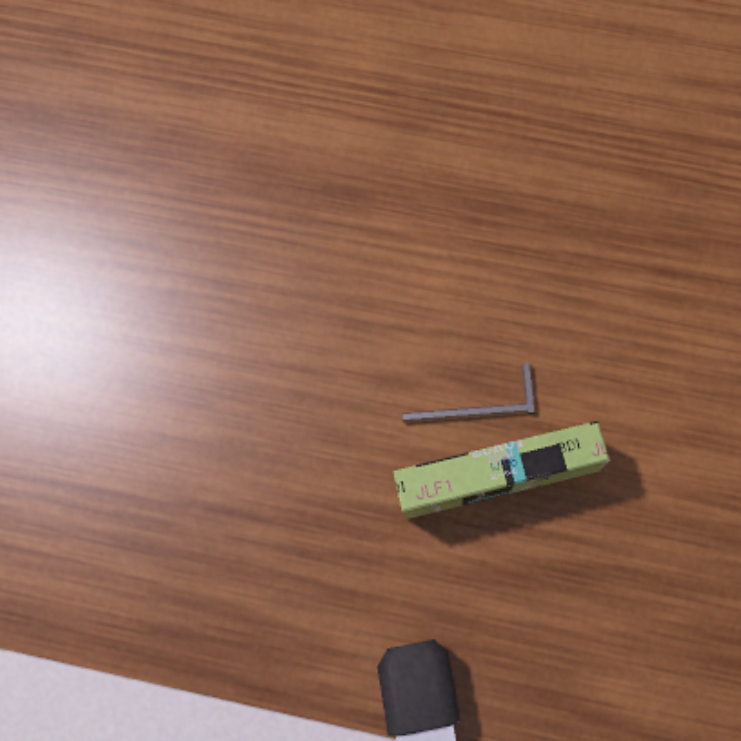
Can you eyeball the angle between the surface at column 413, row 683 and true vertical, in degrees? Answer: 90
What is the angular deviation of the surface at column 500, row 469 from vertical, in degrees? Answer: 90
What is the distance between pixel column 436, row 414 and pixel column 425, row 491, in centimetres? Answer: 4.6
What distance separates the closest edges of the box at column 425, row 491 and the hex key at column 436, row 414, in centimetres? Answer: 1.5
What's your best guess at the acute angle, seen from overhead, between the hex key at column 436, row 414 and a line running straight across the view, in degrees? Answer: 3
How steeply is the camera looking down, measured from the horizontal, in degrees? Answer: 74
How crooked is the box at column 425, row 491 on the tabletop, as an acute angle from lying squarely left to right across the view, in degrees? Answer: 12
